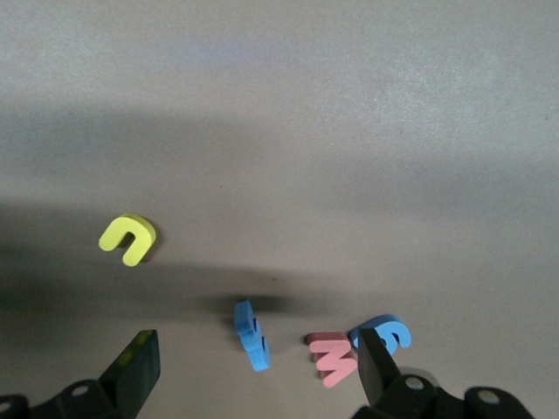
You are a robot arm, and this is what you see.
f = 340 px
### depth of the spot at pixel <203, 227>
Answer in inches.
7.3 inches

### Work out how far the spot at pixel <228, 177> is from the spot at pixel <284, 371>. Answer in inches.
5.0 inches

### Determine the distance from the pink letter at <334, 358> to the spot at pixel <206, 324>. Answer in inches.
3.1 inches

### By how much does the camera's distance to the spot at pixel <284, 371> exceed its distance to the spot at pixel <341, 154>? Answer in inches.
1.3 inches

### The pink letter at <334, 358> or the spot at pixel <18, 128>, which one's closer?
The spot at pixel <18, 128>

